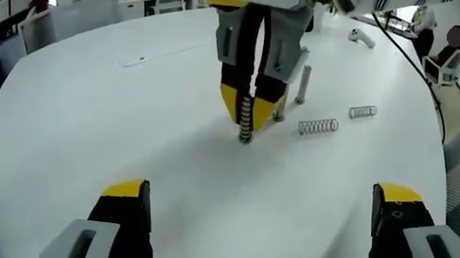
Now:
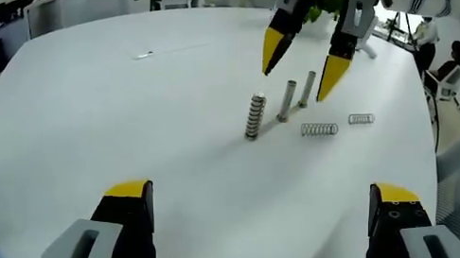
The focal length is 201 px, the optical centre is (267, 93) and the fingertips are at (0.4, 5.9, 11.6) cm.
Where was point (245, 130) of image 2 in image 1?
[239, 133]
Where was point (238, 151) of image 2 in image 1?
[233, 154]
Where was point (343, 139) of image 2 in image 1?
[345, 135]
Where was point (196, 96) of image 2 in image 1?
[188, 100]
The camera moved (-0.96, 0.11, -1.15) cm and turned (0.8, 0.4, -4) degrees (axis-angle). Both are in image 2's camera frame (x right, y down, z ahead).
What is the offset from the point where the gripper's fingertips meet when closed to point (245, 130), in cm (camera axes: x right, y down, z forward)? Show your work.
In image 1: (239, 133)
Lens distortion: small
Without the rotation = (239, 133) rotated by (-0.8, -0.4, 4) degrees = (235, 134)
Parallax in x = 235 − 245 = -10 px
Pixels from centre = 235 − 267 = -32 px
Depth = (focal length × move right − pixels from centre × move ahead) ÷ parallax = (201 × (-0.96) − (-32) × (-1.15)) ÷ (-10) = (-192.96 − 36.8) ÷ (-10) = -229.76 ÷ (-10) = 23.0 cm
Right of the camera ≈ -2.5 cm
Down from the camera ≈ 4.4 cm
From the fingertips = (right, down, depth) − fingertips = (-2.5, 4.4, 23.0) − (0.4, 5.9, 11.6) = (-2.9, -1.5, 11.4) cm
Between the fingers? no
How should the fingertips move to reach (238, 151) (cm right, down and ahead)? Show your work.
In image 1: (233, 154)
Lens distortion: too large to triangulate
Depth ≈ 21.0 cm
Right of the camera ≈ -3.0 cm
Down from the camera ≈ 6.4 cm
From the fingertips = (right, down, depth) − fingertips = (-3.0, 6.4, 21.0) − (0.4, 5.9, 11.6) = (-3.4, 0.5, 9.4) cm
Between the fingers? no
